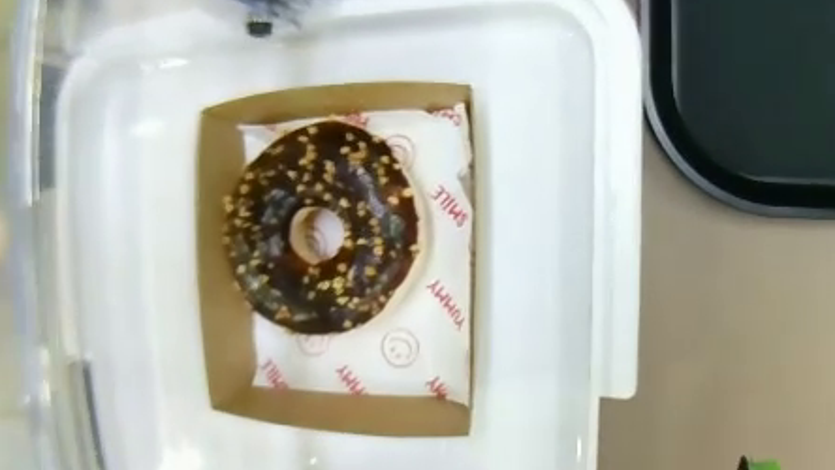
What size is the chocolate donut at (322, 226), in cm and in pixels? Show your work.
Actual span ~ 8.8 cm
Opposite edges: (276, 139), (367, 321)
Span in pixels = sqrt((367 - 276)**2 + (321 - 139)**2) = 203 px
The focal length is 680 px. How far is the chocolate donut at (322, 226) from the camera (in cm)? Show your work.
Distance = focal length * actual span / span in pixels = 680 * 8.8 / 203 = 29.5 cm
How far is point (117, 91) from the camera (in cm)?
32.3
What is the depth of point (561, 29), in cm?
27.2
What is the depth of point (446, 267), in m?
0.299
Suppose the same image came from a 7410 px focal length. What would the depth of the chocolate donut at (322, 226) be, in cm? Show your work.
Distance = focal length * actual span / span in pixels = 7410 * 8.8 / 203 = 321.2 cm
